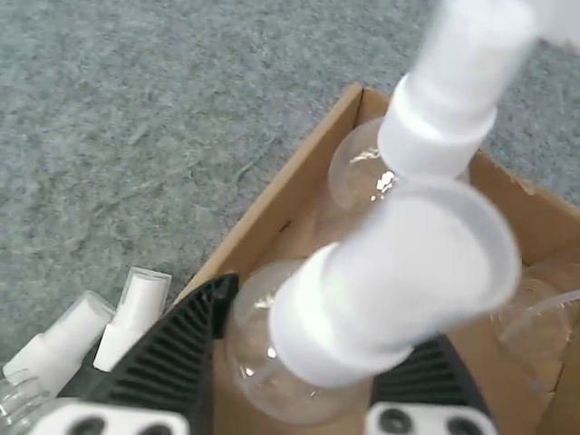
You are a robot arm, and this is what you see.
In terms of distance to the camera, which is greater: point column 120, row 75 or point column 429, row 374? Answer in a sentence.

When point column 120, row 75 and point column 429, row 374 are compared by camera distance, the farther is point column 120, row 75.

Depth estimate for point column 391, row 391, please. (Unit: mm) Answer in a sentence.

From the viewpoint of this photo, point column 391, row 391 is 88 mm away.

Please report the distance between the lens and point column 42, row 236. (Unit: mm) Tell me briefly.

Point column 42, row 236 is at a depth of 208 mm.

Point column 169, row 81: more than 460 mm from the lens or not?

No

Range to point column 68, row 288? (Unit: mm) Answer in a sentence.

Point column 68, row 288 has a depth from the camera of 200 mm.

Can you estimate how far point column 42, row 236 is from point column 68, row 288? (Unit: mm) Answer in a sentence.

In the real scene, point column 68, row 288 and point column 42, row 236 are separated by 31 mm, point to point.

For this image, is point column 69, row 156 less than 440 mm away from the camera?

Yes

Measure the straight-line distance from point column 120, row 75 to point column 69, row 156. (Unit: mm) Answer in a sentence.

The real-world distance between point column 120, row 75 and point column 69, row 156 is approximately 63 mm.

